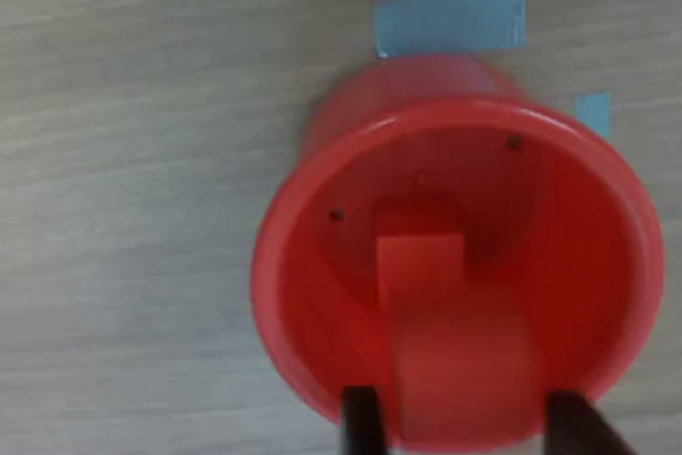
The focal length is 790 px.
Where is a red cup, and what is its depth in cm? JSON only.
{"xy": [429, 157], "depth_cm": 24.5}
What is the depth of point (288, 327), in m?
0.194
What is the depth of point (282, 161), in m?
0.253
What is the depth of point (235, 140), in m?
0.251
